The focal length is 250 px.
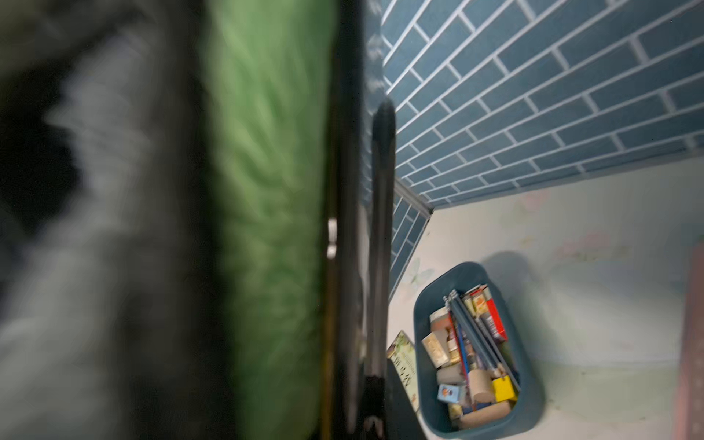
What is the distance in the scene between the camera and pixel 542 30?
0.325 m

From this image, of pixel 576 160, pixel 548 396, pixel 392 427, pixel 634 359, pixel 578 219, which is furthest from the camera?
pixel 576 160

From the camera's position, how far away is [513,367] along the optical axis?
339 mm

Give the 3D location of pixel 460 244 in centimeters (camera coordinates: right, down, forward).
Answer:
(25.6, 3.8, 60.3)

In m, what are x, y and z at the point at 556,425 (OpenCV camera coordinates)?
(0.237, 0.218, 0.290)

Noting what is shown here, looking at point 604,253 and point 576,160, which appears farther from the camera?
point 576,160

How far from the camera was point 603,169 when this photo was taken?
0.418 metres

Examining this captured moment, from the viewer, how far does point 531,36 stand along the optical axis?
336 millimetres

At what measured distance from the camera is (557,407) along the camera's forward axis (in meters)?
0.298

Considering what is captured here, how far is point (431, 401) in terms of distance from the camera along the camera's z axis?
381 mm

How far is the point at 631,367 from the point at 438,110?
1.510 ft

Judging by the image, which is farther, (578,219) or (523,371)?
(578,219)

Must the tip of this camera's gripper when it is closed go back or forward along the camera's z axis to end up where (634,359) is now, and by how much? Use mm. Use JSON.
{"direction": "forward", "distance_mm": 173}

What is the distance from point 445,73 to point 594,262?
0.363m

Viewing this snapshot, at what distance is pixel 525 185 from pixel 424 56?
0.336 meters

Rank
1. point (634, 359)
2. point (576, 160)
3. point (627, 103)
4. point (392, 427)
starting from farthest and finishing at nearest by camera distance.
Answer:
1. point (576, 160)
2. point (627, 103)
3. point (634, 359)
4. point (392, 427)

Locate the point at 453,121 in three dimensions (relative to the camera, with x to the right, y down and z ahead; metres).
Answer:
(0.204, -0.208, 0.517)

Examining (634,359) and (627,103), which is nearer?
(634,359)

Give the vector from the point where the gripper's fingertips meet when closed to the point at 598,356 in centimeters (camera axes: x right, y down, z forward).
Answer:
(28.9, 9.2, 19.8)

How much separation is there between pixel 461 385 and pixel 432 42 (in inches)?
20.15

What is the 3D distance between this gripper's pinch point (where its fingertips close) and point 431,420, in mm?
346

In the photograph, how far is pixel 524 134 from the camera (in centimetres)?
45.8

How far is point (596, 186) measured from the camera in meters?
0.408

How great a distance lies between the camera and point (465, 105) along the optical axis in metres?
0.471

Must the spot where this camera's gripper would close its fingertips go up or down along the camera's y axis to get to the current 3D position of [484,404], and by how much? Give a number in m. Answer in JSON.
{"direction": "down", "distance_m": 0.173}

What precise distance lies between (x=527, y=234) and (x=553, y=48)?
0.277m

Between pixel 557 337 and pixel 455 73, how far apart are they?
1.365 feet
